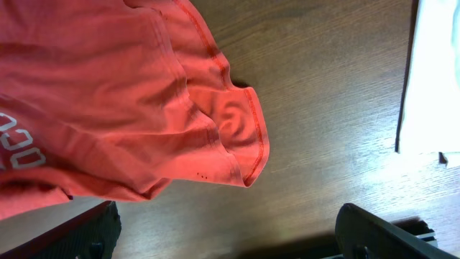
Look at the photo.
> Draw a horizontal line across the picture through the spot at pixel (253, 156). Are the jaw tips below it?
yes
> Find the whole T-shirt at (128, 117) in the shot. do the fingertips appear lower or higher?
lower
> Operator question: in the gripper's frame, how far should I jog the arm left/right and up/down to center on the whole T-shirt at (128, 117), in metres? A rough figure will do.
left by 0.14 m; down by 0.05 m
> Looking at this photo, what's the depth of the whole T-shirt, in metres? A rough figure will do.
0.32 m
